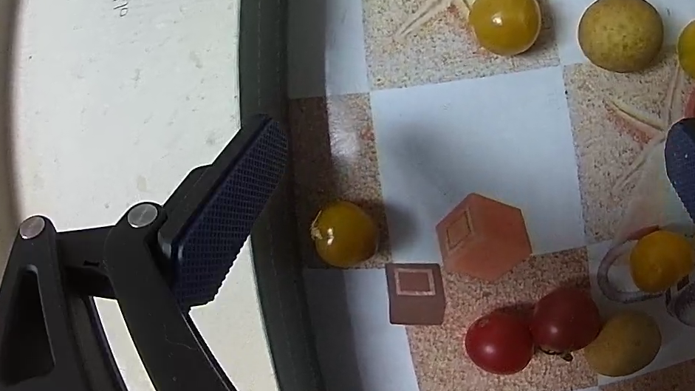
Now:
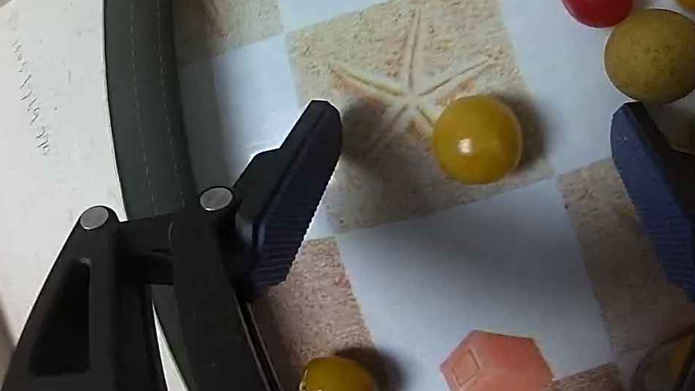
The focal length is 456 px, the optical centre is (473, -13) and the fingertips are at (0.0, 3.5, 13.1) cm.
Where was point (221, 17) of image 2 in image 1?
out of view
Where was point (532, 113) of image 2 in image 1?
[549, 11]
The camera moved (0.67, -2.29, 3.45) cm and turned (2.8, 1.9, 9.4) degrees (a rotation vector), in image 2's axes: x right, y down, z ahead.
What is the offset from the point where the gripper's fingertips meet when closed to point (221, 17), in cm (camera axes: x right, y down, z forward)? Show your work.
Same point in image 1: out of view, so can't triangulate
Depth ~ 13.7 cm
Right of the camera ~ -8.5 cm
Down from the camera ~ 1.0 cm
From the fingertips = (right, down, depth) - fingertips = (-8.5, 1.0, 13.7) - (0.0, 3.5, 13.1) = (-8.5, -2.5, 0.6) cm
Between the fingers? no
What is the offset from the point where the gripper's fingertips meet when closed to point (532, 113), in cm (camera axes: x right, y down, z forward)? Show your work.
Same point in image 1: (549, 11)
Lens distortion: small
Corrected for the turn = (549, 11) rotated by (-2.8, -1.9, -9.4) degrees = (539, 22)
Parallax in y = 22 - 113 = -91 px
Pixels from centre = 22 - (-13) = 35 px
Depth = (focal length * move down - pixels from centre * move ahead) / parallax = (456 * (-2.29) - 35 * 3.45) / (-91) = (-1044.24 - 120.75) / (-91) = -1164.99 / (-91) = 12.8 cm
Right of the camera = (x - centre x) * depth / focal length = (532 - 473) * 12.8 / 456 = 1.7 cm
Down from the camera = (y - centre y) * depth / focal length = (113 - (-13)) * 12.8 / 456 = 3.5 cm
From the fingertips = (right, down, depth) - fingertips = (1.7, 3.5, 12.8) - (0.0, 3.5, 13.1) = (1.7, 0.0, -0.3) cm
Between the fingers? yes
